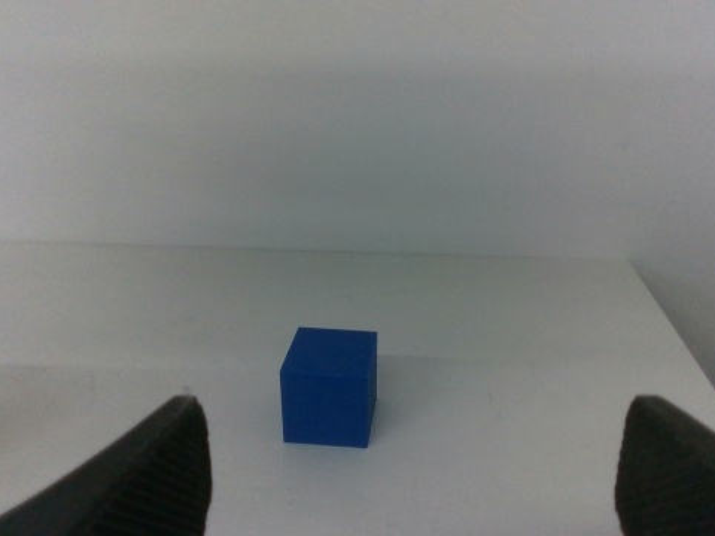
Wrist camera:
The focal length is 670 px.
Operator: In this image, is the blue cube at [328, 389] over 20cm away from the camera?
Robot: yep
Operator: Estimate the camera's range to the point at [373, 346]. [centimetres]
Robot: 40.1cm
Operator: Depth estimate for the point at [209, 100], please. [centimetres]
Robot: 61.1cm
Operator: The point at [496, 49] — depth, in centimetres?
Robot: 58.1cm
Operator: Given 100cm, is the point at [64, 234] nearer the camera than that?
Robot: yep
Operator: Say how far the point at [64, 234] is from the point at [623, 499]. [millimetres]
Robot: 652mm
